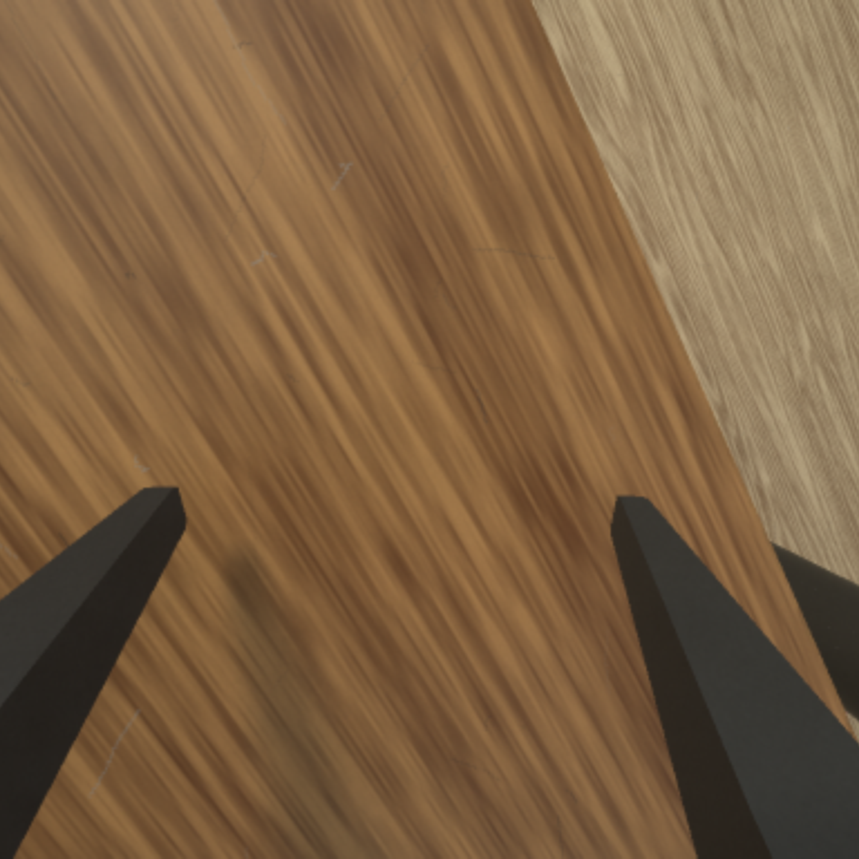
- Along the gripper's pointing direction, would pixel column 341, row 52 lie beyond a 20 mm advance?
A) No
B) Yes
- B) Yes
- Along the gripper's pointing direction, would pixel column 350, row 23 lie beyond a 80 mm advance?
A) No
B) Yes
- A) No
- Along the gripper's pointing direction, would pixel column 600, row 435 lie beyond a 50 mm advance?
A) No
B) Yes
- A) No
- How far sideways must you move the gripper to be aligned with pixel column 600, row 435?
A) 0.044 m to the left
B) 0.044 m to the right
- B) 0.044 m to the right
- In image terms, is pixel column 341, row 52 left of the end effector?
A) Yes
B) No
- A) Yes
